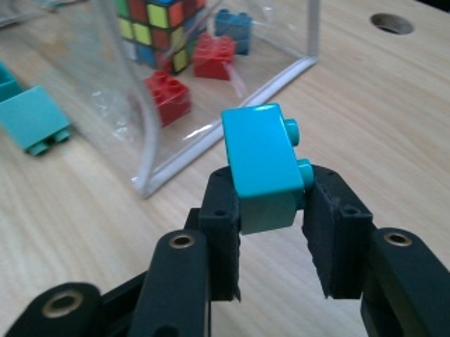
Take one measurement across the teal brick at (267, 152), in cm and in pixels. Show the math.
True span ≈ 4.0 cm
Edges: (258, 105), (282, 226)
Span in the image = √((282 - 258)² + (226 - 105)²) = 123 px
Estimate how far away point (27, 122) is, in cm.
18.4
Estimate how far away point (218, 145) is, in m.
0.212
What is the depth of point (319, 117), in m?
0.238
